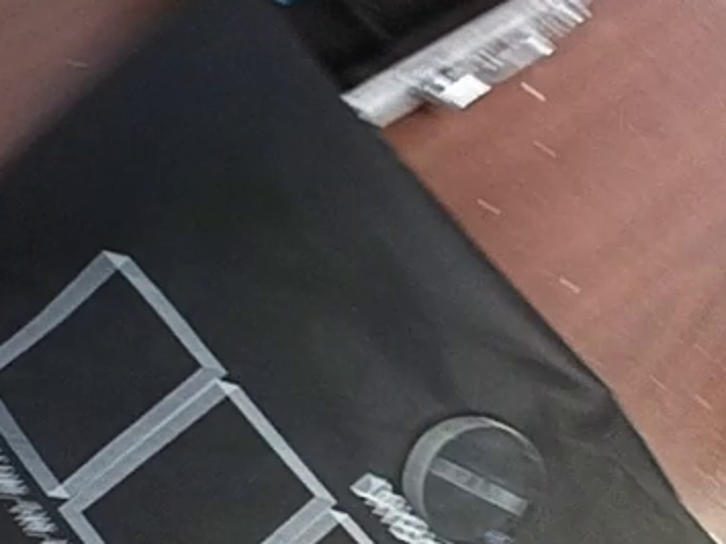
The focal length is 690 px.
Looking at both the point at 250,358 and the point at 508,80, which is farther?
the point at 508,80

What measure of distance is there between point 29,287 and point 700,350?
0.348 meters

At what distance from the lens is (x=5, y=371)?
29.0cm

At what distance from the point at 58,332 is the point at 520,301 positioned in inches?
8.44

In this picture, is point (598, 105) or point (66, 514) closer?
point (66, 514)

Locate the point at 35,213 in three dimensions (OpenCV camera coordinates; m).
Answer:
(-0.155, -0.027, 0.300)

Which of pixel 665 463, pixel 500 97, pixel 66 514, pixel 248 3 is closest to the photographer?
pixel 66 514

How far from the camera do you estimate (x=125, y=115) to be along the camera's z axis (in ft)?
0.975

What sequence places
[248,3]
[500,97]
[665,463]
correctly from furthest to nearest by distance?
1. [500,97]
2. [665,463]
3. [248,3]

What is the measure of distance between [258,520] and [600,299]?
202mm

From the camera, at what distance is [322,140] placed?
0.977 feet

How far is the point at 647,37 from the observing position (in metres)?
0.401

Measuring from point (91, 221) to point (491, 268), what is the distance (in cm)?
18.6

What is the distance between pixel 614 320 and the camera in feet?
1.128

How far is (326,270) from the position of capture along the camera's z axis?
306 mm

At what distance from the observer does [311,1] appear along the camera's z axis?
0.352 m

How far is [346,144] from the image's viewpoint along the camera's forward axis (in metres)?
0.298

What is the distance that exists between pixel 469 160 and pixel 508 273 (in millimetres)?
63

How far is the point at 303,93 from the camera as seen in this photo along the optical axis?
0.973 ft

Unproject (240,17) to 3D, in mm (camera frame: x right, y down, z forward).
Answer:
(-55, -117, 297)

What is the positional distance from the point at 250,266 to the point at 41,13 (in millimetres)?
203

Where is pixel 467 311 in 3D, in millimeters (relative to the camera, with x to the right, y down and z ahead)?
(47, 18, 308)

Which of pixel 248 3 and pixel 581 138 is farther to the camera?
pixel 581 138
